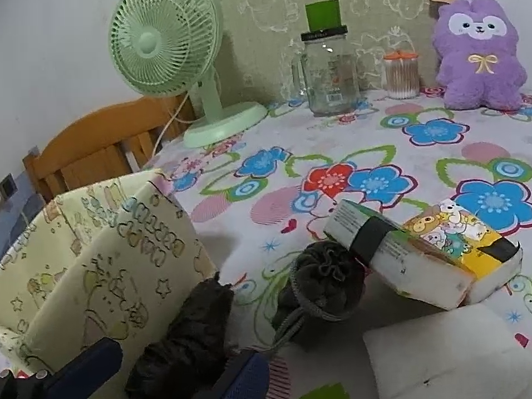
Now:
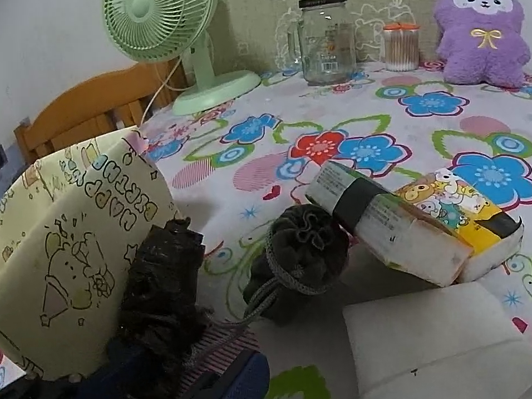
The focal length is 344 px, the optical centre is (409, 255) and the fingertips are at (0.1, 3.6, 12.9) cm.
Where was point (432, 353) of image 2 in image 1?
[442, 365]
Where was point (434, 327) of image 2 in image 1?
[443, 344]
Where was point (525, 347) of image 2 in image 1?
[524, 360]
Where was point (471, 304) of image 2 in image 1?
[476, 323]
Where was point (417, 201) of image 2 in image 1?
[424, 233]
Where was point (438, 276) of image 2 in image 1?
[445, 301]
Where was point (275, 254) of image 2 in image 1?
[300, 287]
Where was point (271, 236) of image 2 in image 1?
[296, 271]
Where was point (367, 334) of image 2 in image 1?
[384, 354]
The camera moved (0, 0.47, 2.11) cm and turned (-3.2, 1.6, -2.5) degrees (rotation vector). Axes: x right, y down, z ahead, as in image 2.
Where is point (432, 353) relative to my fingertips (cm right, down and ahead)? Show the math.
Match in image 1: (442, 365)
Lens distortion: small
With the camera's turn undone = (442, 365) rotated by (3.2, -1.6, 2.5) degrees = (428, 345)
Shift in y = 345 - 353 = -8 px, too small to triangulate
Depth ≈ 12.3 cm
Right of the camera = (x - centre x) * depth / focal length = (432 - 409) * 12.3 / 344 = 0.8 cm
Down from the camera = (y - centre y) * depth / focal length = (353 - 255) * 12.3 / 344 = 3.5 cm
From the fingertips = (right, down, depth) - fingertips = (0.8, 3.5, 12.3) - (0.1, 3.6, 12.9) = (0.7, -0.1, -0.6) cm
Between the fingers? yes
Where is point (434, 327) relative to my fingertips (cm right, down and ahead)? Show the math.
Match in image 1: (443, 344)
Lens distortion: small
With the camera's turn undone = (443, 344) rotated by (3.2, -1.6, 2.5) degrees = (430, 325)
Shift in x = 430 - 434 = -4 px, too small to triangulate
Depth ≈ 13.6 cm
Right of the camera = (x - centre x) * depth / focal length = (434 - 409) * 13.6 / 344 = 1.0 cm
Down from the camera = (y - centre y) * depth / focal length = (327 - 255) * 13.6 / 344 = 2.8 cm
From the fingertips = (right, down, depth) - fingertips = (1.0, 2.8, 13.6) - (0.1, 3.6, 12.9) = (0.9, -0.8, 0.7) cm
Between the fingers? maybe
